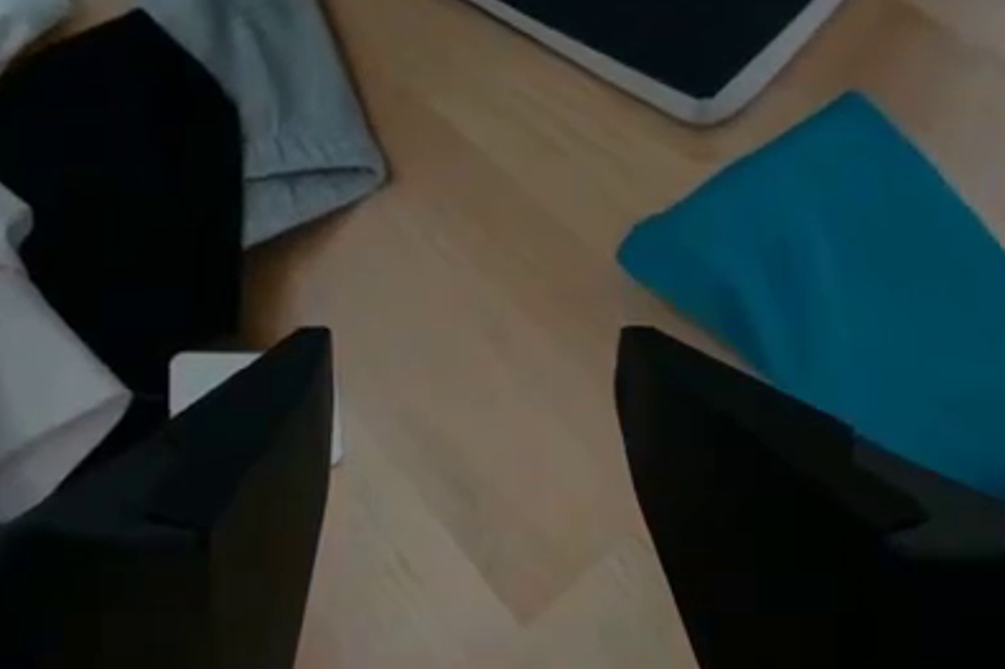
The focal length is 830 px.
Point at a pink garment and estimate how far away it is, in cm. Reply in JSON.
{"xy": [19, 395], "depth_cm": 23.0}
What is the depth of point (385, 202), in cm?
28.1
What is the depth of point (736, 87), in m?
0.24
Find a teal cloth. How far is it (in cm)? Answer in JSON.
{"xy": [828, 258], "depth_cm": 20.9}
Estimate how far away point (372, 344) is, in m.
0.26
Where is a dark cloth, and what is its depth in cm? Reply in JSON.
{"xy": [103, 131], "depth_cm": 27.1}
